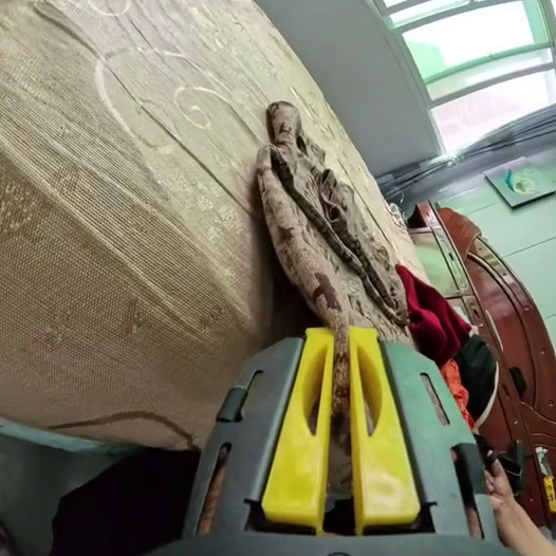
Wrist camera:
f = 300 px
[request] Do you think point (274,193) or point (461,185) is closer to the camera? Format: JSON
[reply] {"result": "point (274,193)"}
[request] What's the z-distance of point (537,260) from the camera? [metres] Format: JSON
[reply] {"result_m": 1.66}
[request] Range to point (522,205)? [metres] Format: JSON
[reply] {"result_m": 1.98}
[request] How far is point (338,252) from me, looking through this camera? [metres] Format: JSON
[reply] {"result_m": 0.52}
